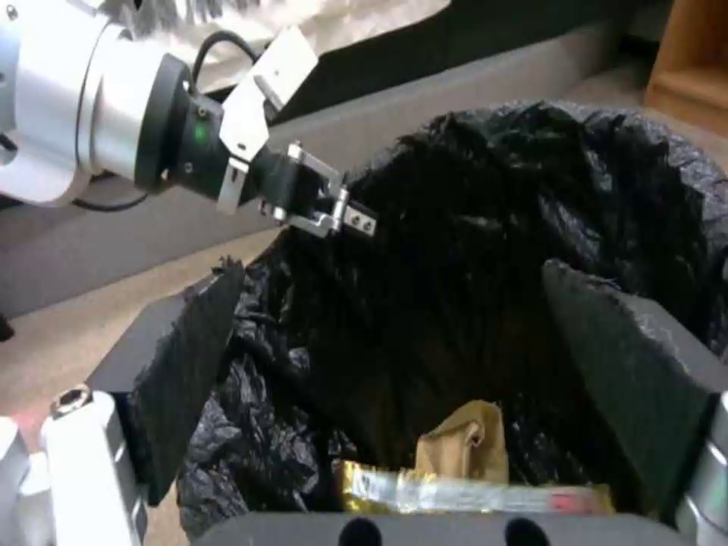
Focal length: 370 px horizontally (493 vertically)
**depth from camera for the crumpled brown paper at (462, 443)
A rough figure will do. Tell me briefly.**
Its depth is about 36 centimetres.

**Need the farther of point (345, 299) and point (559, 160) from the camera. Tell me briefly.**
Point (345, 299), by depth.

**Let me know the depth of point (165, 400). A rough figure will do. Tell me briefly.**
8 centimetres, roughly.

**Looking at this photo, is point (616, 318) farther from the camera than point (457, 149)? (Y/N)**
N

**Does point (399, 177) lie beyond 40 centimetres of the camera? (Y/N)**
N

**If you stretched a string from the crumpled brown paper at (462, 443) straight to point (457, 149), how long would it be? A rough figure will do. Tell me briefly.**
Just about 21 centimetres.

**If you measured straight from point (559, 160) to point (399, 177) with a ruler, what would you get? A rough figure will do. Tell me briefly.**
Approximately 11 centimetres.

